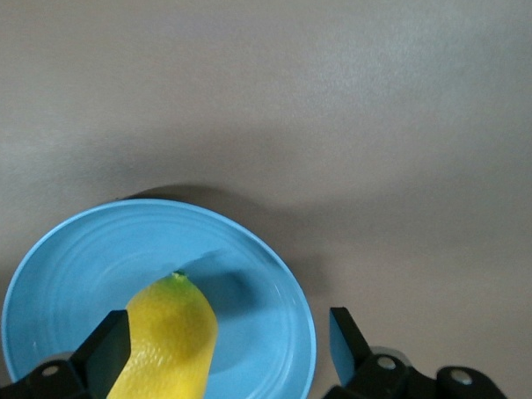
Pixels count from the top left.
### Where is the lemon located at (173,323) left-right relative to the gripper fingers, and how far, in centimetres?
3.1 cm to the left.

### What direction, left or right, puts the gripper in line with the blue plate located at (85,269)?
Left.

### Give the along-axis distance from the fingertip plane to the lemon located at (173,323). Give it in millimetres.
16 mm.

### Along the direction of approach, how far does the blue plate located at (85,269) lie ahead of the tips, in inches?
2.0 in.

